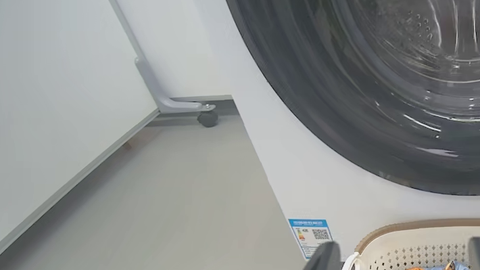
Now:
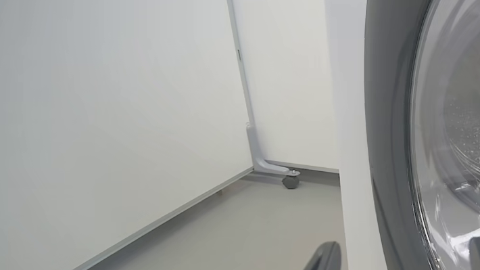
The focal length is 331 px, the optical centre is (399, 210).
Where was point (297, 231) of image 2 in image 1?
[226, 173]
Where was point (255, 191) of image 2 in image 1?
[169, 137]
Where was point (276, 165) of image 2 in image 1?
[184, 102]
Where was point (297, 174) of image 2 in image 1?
[213, 108]
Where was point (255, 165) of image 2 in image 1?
[160, 106]
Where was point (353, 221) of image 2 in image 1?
[268, 149]
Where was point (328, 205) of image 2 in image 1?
hidden
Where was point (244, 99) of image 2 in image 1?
[120, 25]
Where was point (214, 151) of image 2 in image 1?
[101, 98]
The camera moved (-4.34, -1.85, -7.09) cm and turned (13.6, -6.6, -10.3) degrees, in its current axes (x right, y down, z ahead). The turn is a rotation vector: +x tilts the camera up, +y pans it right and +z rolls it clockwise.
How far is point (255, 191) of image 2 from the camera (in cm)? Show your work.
Match in image 1: (169, 137)
Lens distortion: too large to triangulate
Depth by eye ≈ 123.1 cm
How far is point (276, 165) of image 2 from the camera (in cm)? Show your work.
Match in image 1: (184, 102)
Lens distortion: too large to triangulate
Depth by eye ≈ 124.3 cm
